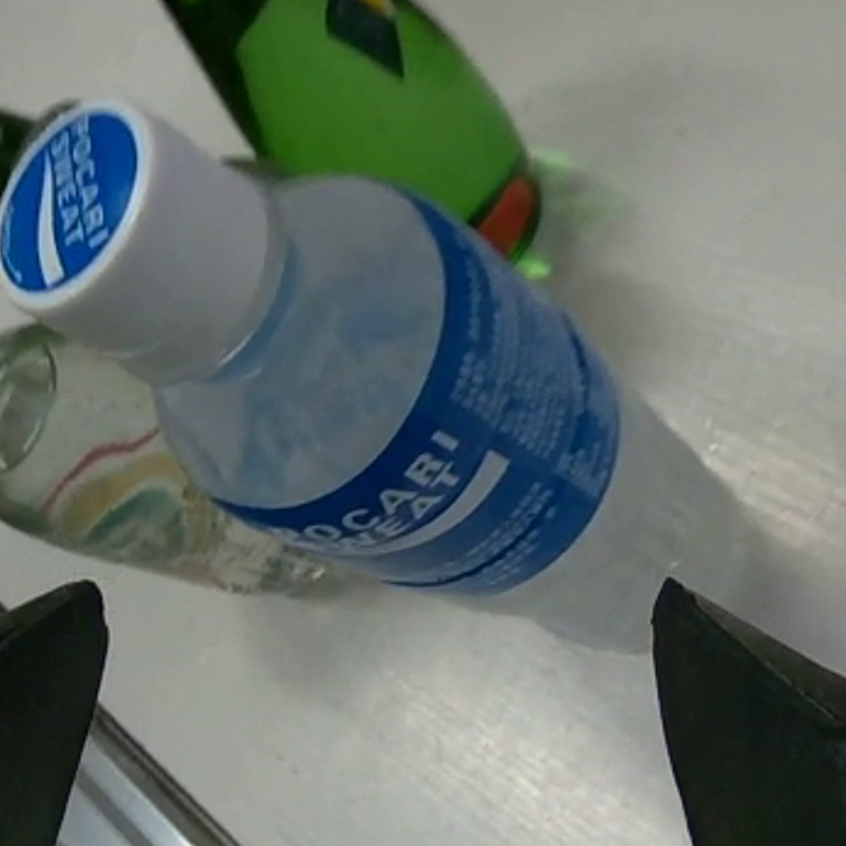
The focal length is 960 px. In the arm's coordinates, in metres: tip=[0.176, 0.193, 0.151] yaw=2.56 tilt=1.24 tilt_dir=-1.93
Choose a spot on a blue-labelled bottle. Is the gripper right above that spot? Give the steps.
Blue-labelled bottle: pixel (375, 394)
Where the gripper would land: (680, 687)
Offset right in the picture ≈ 0.013 m, ignoring height (the point only appears left of the landing spot because of the viewpoint)
Offset up in the picture ≈ 0.026 m
Picture right, in the arm's axes = (cos(yaw), sin(yaw)) = (cos(2.56), sin(2.56)) = (-0.836, 0.549)
Picture up, in the arm's axes = (-sin(yaw), cos(yaw)) = (-0.549, -0.836)
Move = offset right × picture right + offset up × picture up = 0.013 × (-0.836, 0.549) + 0.026 × (-0.549, -0.836) = (-0.025, -0.015) m
New position = tip + move = (0.176, 0.193) + (-0.025, -0.015) = (0.151, 0.178) m
Distance to move = √((-0.025)² + (-0.015)²) = 0.029 m
Lined up (within 0.02 m)? 0.029 ≥ 0.02, so no
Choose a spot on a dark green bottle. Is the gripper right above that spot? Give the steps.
Dark green bottle: pixel (336, 77)
Where the gripper would land: (680, 687)
Offset right in the picture ≈ -0.041 m
Offset up in the picture ≈ 0.146 m
Picture right, in the arm's axes = (cos(yaw), sin(yaw)) = (cos(2.56), sin(2.56)) = (-0.836, 0.549)
Picture up, in the arm's axes = (-sin(yaw), cos(yaw)) = (-0.549, -0.836)
Move = offset right × picture right + offset up × picture up = -0.041 × (-0.836, 0.549) + 0.146 × (-0.549, -0.836) = (-0.046, -0.145) m
New position = tip + move = (0.176, 0.193) + (-0.046, -0.145) = (0.130, 0.048) m
Distance to move = √((-0.046)² + (-0.145)²) = 0.152 m
Lined up (within 0.02 m)? 0.152 ≥ 0.02, so no
